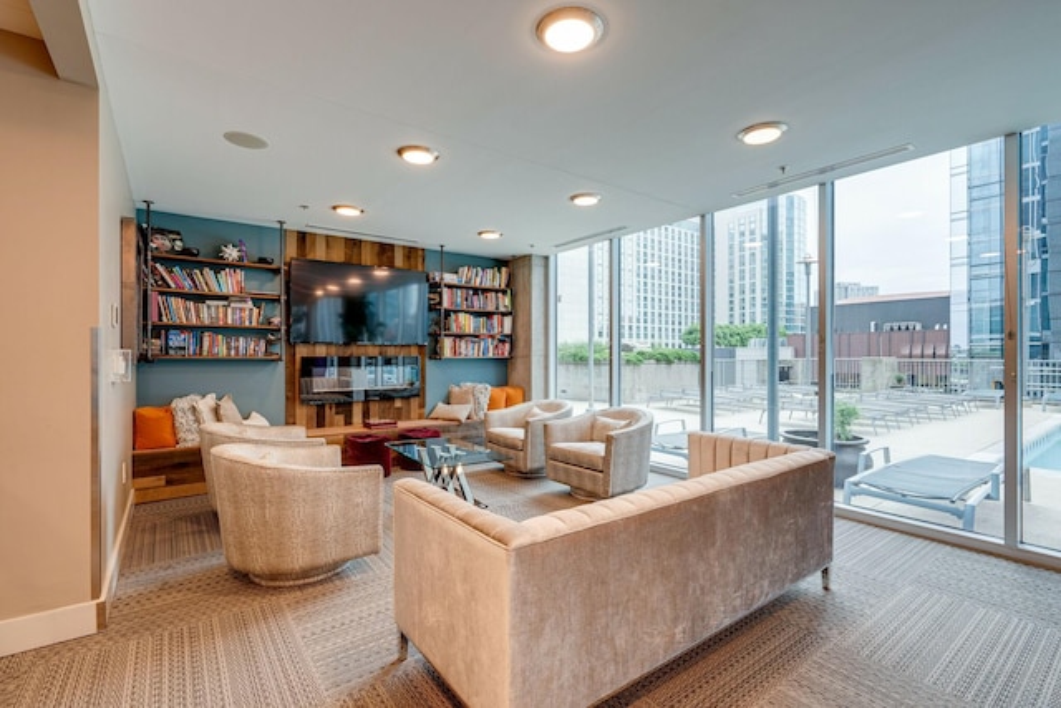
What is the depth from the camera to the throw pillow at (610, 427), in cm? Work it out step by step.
Edge pixels: (592, 425), (627, 425)
Physical size across the view ~ 33.6 cm
Apparent size = 627 - 592 = 35 px
Focal length ~ 500 px
Distance = focal length * physical size / apparent size = 500 * 33.6 / 35 = 480.0 cm
